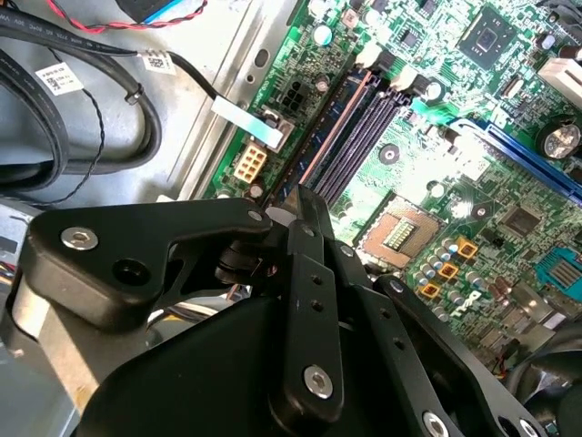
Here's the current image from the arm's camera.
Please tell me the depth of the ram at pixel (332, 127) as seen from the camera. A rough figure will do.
6 in, roughly.
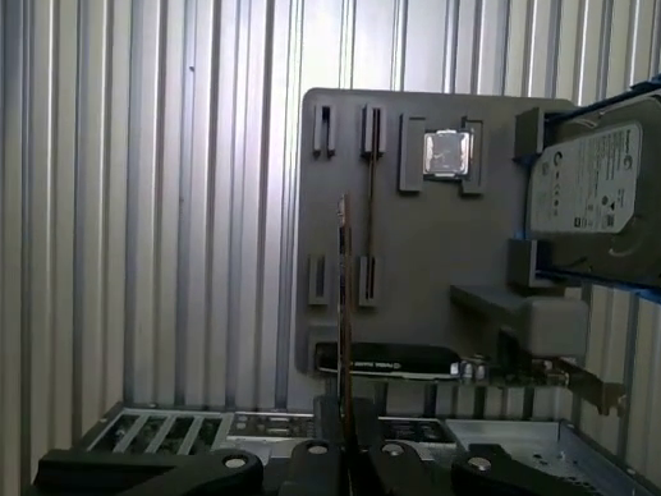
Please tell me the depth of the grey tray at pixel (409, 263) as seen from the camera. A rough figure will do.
15 in, roughly.
